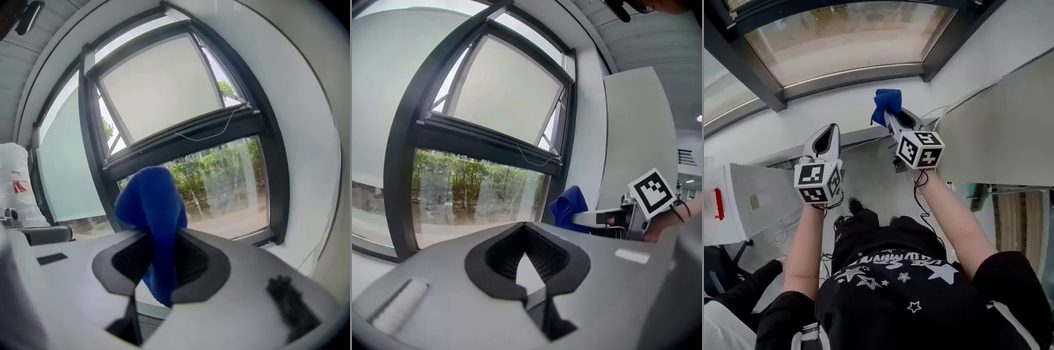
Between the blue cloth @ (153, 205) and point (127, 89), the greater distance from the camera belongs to point (127, 89).
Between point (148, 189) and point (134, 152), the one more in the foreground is point (148, 189).
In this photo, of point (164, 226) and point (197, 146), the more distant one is point (197, 146).
